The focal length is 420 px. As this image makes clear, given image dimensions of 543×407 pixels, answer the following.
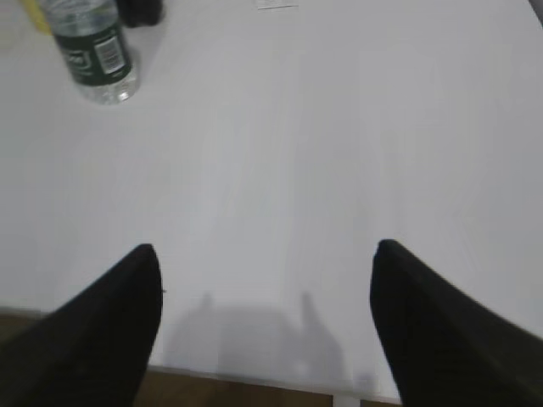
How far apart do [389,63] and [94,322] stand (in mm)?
430

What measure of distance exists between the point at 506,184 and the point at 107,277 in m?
0.349

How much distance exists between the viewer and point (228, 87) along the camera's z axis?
1.393 ft

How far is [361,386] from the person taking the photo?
26.2cm

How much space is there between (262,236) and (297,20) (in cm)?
29.0

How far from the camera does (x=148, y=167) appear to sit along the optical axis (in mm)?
363

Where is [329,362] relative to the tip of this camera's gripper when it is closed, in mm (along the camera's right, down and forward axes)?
(37, 87, 149)

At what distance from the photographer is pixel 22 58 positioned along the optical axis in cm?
44.5

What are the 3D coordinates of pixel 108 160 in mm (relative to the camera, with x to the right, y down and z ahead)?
(-145, -24, 366)

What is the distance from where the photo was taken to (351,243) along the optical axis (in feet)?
1.052

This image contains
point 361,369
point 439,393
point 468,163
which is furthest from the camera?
point 468,163

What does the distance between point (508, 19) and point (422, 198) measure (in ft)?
0.958

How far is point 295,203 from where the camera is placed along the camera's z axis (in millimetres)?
343

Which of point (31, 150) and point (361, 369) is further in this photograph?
point (31, 150)

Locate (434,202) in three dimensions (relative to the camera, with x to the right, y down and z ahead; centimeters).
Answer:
(13.3, 1.2, 34.4)

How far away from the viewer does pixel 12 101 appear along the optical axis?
0.409 m

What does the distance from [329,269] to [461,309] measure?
0.749 ft

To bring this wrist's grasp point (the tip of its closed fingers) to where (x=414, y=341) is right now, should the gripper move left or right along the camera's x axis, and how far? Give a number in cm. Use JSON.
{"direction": "right", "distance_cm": 3.2}

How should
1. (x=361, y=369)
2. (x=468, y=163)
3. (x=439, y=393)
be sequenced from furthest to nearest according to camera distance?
(x=468, y=163) → (x=361, y=369) → (x=439, y=393)

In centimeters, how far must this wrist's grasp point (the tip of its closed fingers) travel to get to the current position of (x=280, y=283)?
18.6

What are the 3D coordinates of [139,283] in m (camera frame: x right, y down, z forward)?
(-0.032, 0.023, 0.101)

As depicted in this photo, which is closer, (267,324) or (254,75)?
(267,324)

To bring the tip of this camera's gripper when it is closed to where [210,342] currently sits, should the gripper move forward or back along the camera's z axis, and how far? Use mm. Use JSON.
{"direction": "forward", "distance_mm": 158}

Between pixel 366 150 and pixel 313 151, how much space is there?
48 millimetres

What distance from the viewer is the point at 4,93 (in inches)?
16.34

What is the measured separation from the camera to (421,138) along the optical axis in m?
0.385
